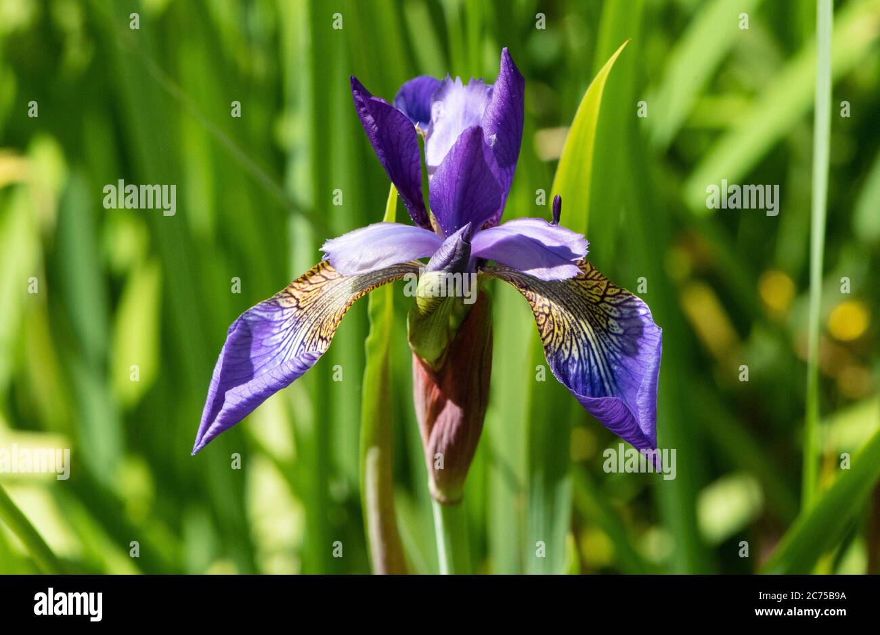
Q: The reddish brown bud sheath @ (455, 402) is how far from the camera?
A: 0.168m
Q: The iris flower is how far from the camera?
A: 0.153m
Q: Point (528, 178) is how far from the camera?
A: 0.203m
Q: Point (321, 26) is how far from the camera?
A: 0.201m
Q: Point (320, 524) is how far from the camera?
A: 0.217m
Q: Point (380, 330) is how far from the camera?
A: 0.173m
